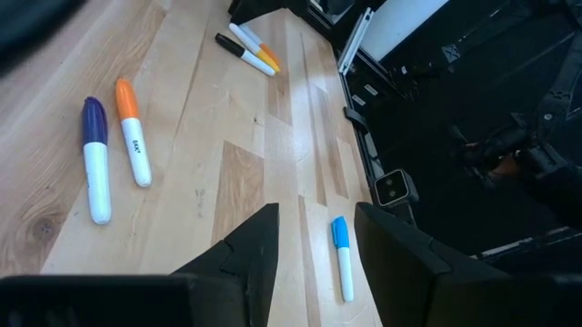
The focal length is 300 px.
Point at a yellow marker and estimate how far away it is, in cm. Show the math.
Pixel: (247, 41)
Opposite edges: (230, 24), (277, 71)
Apparent size = sqrt((277 - 230)**2 + (71 - 24)**2) = 66 px
Actual size ~ 8.9 cm
Distance from the camera = focal length * actual size / apparent size = 300 * 8.9 / 66 = 40.5 cm
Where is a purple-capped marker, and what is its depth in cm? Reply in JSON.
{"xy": [94, 112], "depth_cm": 19.2}
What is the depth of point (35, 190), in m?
0.159
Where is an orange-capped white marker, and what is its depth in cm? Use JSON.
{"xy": [124, 90], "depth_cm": 21.8}
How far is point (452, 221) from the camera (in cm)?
201.6
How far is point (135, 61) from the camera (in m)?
0.254
